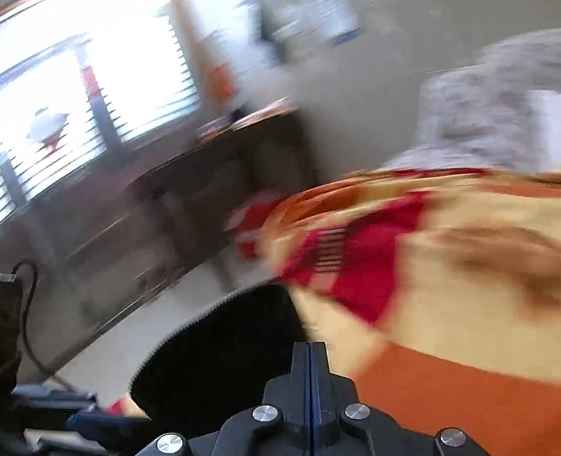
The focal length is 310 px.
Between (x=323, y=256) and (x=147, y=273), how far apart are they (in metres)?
2.051

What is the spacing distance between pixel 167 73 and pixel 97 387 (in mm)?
2280

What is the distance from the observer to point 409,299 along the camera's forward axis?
30.8 cm

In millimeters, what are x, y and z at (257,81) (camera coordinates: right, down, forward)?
(-169, -1030, 1953)

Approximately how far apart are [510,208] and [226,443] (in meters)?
0.433

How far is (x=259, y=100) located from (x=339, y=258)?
6.282ft

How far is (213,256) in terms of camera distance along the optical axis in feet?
5.200

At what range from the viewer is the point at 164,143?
7.119 ft

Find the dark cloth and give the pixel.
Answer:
(219, 349)

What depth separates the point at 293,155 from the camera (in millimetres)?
1903

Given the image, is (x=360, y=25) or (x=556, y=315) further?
(x=360, y=25)

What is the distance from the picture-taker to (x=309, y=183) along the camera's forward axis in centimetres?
193.8

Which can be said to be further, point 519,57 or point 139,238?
point 139,238

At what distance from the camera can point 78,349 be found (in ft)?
6.013

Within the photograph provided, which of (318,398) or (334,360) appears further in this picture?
(334,360)

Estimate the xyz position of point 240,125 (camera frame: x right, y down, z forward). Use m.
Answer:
(-0.236, -0.608, 1.724)

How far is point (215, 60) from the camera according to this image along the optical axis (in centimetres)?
221.7

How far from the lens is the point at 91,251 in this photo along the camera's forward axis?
1.922 m
